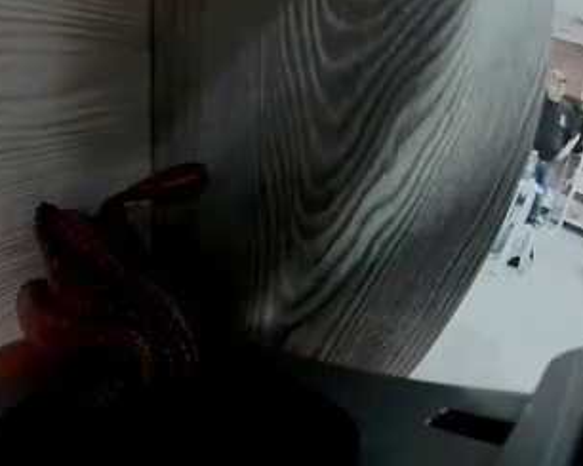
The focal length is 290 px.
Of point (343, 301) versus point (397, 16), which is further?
point (343, 301)

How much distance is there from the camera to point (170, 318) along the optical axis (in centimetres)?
8.4

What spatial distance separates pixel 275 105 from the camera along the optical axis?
8.9 centimetres

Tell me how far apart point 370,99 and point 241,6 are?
52mm

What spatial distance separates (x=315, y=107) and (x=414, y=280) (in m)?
0.059

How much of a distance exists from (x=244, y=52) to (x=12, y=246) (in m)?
0.120

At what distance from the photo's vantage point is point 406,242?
88mm

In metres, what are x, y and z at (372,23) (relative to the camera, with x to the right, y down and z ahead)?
(0.025, -0.052, 0.068)

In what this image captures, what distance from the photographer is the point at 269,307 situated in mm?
123

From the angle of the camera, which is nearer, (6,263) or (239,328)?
(6,263)

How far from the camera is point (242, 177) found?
0.106 metres

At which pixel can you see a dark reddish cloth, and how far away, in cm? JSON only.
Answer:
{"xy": [109, 278], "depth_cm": 8.2}

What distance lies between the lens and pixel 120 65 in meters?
0.094

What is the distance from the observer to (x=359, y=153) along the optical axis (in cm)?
8.5

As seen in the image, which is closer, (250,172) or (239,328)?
(250,172)

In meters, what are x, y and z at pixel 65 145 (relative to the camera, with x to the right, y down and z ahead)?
(-0.087, -0.035, 0.086)

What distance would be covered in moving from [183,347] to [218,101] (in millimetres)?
87

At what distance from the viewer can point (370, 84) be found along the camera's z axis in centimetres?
7.6
